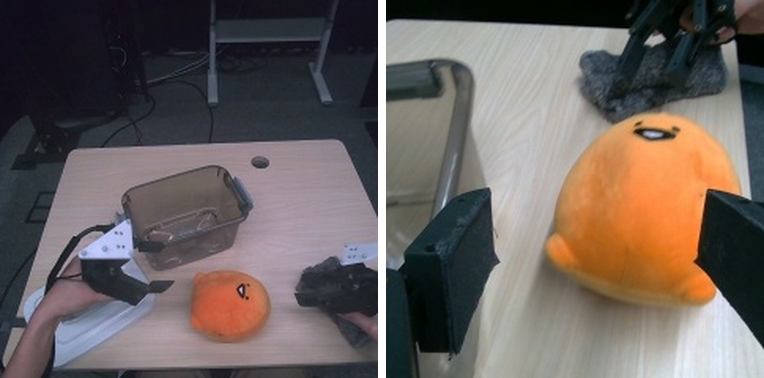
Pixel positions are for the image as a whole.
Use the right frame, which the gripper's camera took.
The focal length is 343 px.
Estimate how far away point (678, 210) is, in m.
0.203
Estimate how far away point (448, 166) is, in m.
0.184
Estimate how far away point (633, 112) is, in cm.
39.2
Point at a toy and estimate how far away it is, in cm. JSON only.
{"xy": [643, 208], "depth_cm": 20.3}
